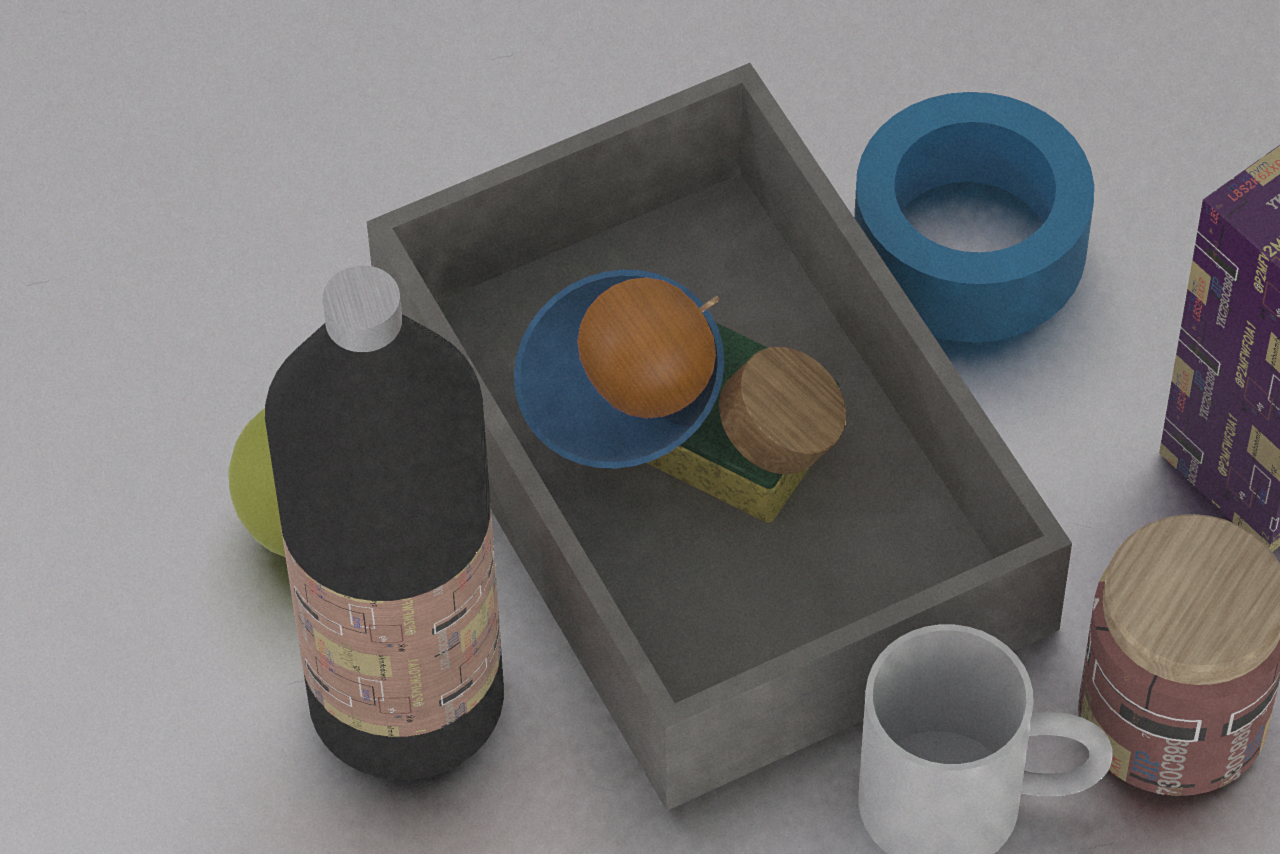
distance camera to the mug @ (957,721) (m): 1.87
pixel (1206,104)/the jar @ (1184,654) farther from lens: pixel (1206,104)
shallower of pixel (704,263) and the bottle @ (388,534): bottle @ (388,534)
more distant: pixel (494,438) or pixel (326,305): pixel (494,438)
